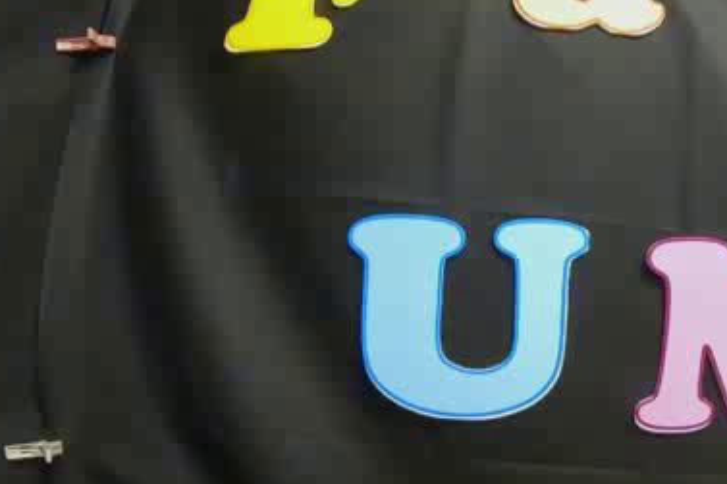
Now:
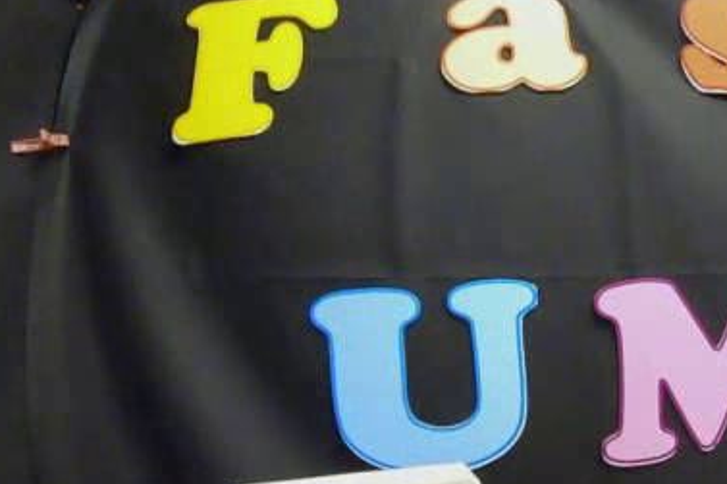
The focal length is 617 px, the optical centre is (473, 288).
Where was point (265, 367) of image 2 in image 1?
[294, 287]
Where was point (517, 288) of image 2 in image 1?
[569, 231]
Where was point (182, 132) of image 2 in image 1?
[235, 40]
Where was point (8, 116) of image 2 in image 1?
[56, 15]
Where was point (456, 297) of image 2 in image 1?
[503, 234]
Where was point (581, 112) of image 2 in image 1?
[653, 61]
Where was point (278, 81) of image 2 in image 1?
out of view
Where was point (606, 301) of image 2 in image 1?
[659, 256]
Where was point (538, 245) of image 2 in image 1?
[595, 190]
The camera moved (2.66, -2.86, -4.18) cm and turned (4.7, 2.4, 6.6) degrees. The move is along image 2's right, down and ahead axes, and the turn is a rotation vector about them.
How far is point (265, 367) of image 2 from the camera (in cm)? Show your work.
Same point in image 1: (294, 287)
Lens distortion: too large to triangulate
Depth ≈ 87.8 cm
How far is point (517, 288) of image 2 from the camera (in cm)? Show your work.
Same point in image 1: (569, 231)
Lens distortion: too large to triangulate
Depth ≈ 89.0 cm
